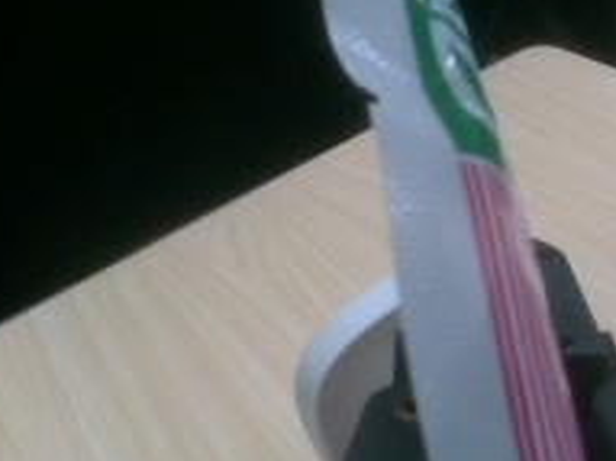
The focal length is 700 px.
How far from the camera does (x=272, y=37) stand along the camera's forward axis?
0.767 metres

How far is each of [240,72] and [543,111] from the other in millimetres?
349

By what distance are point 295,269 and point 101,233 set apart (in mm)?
377

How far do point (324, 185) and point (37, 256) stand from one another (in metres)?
0.373

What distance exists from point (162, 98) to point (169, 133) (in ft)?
0.128

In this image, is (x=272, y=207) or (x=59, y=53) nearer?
(x=272, y=207)

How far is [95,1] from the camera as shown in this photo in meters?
0.683

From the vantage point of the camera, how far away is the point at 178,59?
739 millimetres

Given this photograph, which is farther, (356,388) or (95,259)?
(95,259)

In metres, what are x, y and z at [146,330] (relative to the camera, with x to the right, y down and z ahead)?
(-0.101, 0.065, 0.475)

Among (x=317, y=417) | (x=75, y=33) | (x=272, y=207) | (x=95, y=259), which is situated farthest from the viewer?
(x=95, y=259)

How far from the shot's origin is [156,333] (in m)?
0.469

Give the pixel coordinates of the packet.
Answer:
(446, 224)

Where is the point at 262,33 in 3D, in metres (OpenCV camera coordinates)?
(-0.044, -0.207, 0.761)

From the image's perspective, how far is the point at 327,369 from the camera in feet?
0.575

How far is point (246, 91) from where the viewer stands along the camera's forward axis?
0.785m

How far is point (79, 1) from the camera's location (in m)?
0.678

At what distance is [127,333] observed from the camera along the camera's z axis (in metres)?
0.477
